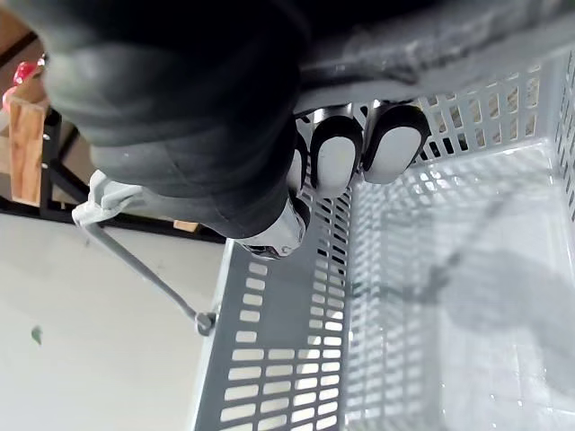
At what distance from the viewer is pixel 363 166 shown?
0.348 ft

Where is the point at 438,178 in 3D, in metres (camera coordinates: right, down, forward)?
(0.179, -0.052, 0.305)

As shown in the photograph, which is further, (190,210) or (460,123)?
(460,123)

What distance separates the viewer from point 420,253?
0.967 feet

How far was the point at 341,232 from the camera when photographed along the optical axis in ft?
1.066

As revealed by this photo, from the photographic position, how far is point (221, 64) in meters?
0.045

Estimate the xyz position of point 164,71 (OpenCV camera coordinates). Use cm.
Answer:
(-1.8, -2.4, 4.2)

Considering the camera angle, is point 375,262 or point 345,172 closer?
point 345,172

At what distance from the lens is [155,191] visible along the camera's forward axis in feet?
0.215

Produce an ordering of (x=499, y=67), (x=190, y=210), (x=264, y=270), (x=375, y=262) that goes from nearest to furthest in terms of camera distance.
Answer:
(x=499, y=67) → (x=190, y=210) → (x=264, y=270) → (x=375, y=262)

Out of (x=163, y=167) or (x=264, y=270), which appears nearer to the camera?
(x=163, y=167)

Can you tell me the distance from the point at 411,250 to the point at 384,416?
169 millimetres

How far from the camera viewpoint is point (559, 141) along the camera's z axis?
0.759ft

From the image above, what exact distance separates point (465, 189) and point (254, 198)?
29.9cm

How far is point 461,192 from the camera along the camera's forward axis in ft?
0.950

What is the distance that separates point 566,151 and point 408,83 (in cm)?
27.6

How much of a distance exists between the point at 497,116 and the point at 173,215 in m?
0.300

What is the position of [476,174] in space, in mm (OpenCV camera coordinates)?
(206, -53, 284)

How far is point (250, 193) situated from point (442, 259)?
0.918 feet

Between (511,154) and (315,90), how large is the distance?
30.3cm

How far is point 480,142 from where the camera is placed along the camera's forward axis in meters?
0.273

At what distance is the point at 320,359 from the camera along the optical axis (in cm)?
26.4

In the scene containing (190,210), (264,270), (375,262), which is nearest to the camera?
(190,210)
